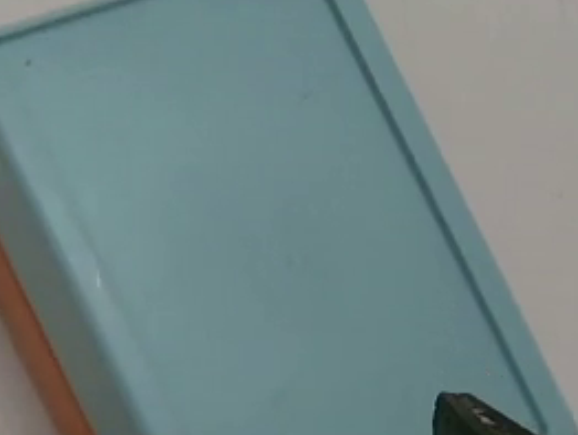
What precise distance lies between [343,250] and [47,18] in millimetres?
136

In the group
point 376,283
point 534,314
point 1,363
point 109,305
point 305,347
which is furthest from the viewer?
point 534,314

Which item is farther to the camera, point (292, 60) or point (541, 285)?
point (541, 285)

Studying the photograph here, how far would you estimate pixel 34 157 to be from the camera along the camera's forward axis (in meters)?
0.291

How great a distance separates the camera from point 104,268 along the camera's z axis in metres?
0.290

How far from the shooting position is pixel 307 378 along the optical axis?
0.309m

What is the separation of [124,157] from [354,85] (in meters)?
0.102

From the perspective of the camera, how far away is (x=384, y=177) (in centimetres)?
34.9

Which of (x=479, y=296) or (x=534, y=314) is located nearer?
(x=479, y=296)

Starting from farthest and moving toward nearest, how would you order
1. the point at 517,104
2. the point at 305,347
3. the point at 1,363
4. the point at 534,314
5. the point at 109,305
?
1. the point at 517,104
2. the point at 534,314
3. the point at 1,363
4. the point at 305,347
5. the point at 109,305

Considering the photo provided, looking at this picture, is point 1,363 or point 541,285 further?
point 541,285

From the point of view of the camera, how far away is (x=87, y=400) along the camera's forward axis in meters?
0.325

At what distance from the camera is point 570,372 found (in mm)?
544

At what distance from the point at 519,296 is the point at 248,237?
0.279 meters

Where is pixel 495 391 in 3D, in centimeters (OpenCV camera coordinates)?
(8.1, 6.9, 34.1)

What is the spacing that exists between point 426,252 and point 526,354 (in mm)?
57

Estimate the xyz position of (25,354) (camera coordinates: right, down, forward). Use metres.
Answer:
(-0.125, 0.065, 0.399)

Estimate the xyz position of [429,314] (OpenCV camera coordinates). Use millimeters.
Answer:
(54, 38, 339)

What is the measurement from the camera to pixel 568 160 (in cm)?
59.0

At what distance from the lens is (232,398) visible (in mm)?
295

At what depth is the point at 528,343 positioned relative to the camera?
351 mm

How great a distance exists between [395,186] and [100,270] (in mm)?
125

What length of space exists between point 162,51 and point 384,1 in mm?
272
